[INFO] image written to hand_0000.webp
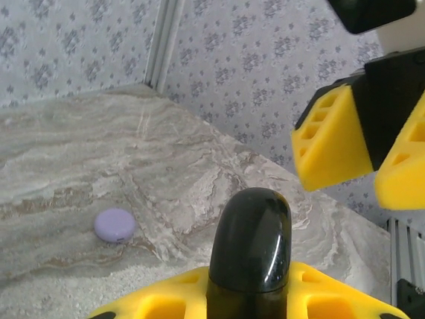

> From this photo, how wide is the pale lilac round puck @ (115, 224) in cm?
5.0
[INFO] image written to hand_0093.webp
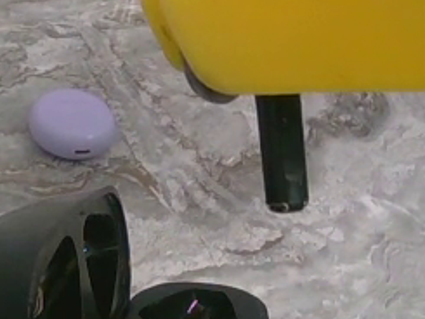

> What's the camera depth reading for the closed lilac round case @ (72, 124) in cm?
38.2
